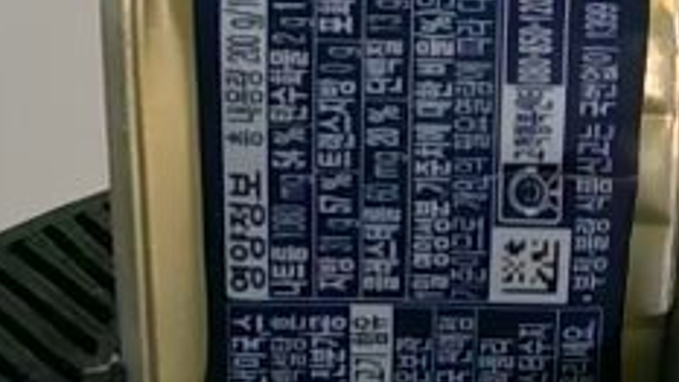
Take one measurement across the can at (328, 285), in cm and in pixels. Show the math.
Real size ≈ 4.8 cm
Edge pixels: (120, 285), (671, 285)
Apparent size = 671 − 120 = 551 px
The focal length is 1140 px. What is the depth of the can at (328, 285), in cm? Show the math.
Distance from the camera = focal length × real size / apparent size = 1140 × 4.8 / 551 = 9.9 cm
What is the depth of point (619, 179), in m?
0.098
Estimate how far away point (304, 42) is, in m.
0.094
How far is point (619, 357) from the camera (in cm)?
10.1
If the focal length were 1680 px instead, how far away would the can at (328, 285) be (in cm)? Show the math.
Distance from the camera = focal length × real size / apparent size = 1680 × 4.8 / 551 = 14.6 cm
